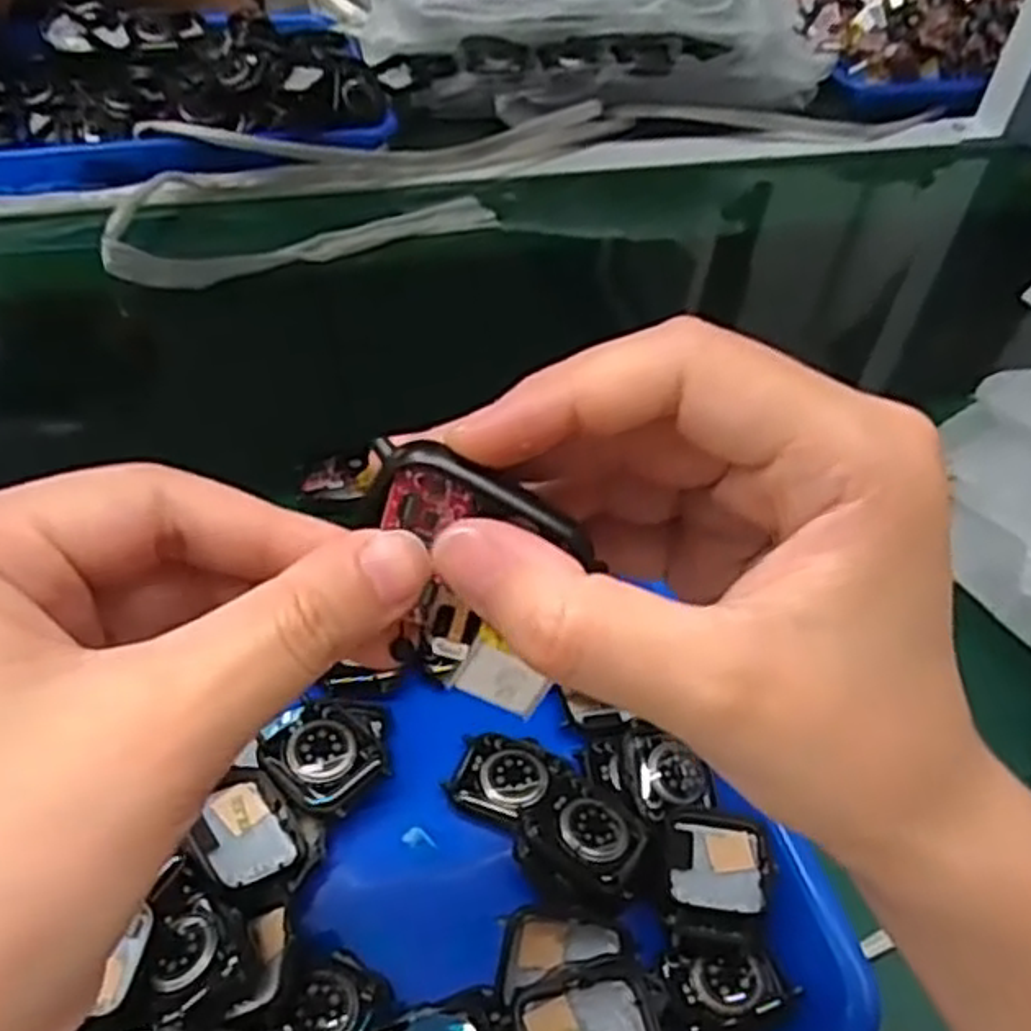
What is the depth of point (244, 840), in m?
0.328
